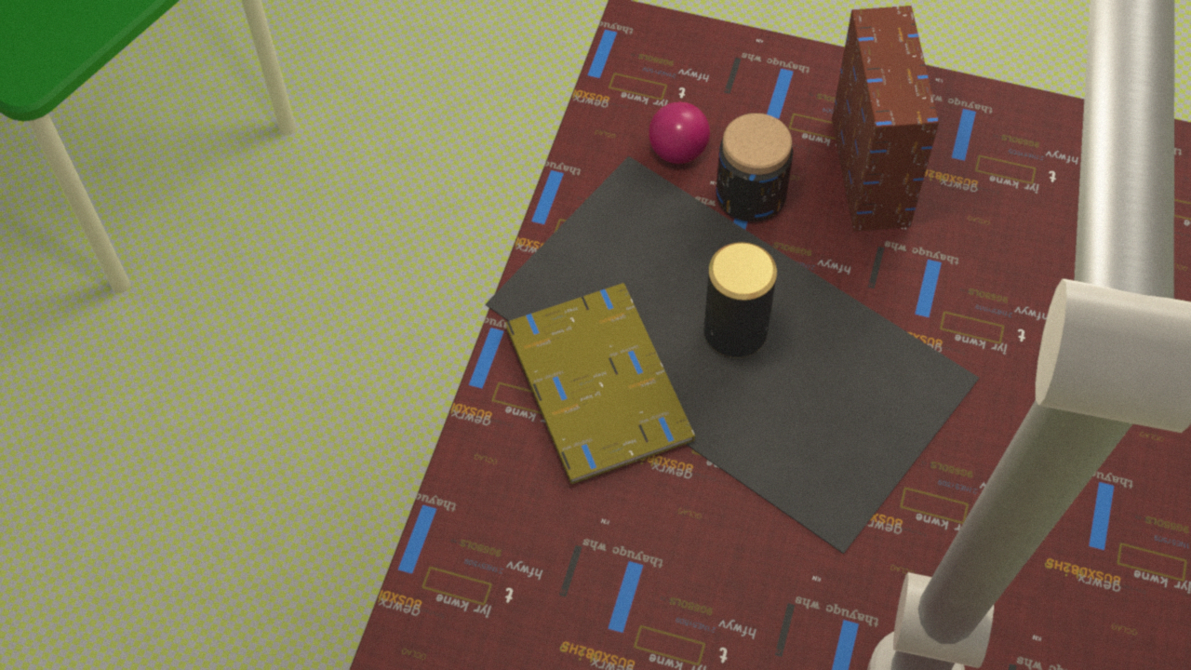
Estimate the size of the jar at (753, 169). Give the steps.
Real size ≈ 11.5 cm
Edge pixels: (749, 220), (759, 114)
Size in pixels = sqrt((759 - 749)^2 + (220 - 114)^2) = 106 px
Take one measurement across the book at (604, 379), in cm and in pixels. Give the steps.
Real size ≈ 13.3 cm
Edge pixels: (539, 406), (658, 357)
Size in pixels = sqrt((658 - 539)^2 + (406 - 357)^2) = 129 px
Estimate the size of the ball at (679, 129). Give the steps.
Real size ≈ 6.5 cm
Edge pixels: (679, 102), (679, 163)
Size in pixels = 163 - 102 = 61 px
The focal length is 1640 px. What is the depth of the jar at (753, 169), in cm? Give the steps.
Distance = focal length * real size / size in pixels = 1640 * 11.5 / 106 = 177.9 cm
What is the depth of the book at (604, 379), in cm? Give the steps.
Distance = focal length * real size / size in pixels = 1640 * 13.3 / 129 = 169.1 cm
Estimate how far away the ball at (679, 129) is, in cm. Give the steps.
Distance = focal length * real size / size in pixels = 1640 * 6.5 / 61 = 174.8 cm
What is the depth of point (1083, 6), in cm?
279.9
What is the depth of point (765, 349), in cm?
168.3
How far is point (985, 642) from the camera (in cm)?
132.8
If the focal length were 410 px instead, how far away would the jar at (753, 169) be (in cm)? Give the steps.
Distance = focal length * real size / size in pixels = 410 * 11.5 / 106 = 44.5 cm
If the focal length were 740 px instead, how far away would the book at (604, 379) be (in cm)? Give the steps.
Distance = focal length * real size / size in pixels = 740 * 13.3 / 129 = 76.3 cm
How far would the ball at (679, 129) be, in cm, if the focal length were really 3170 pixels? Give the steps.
Distance = focal length * real size / size in pixels = 3170 * 6.5 / 61 = 337.8 cm
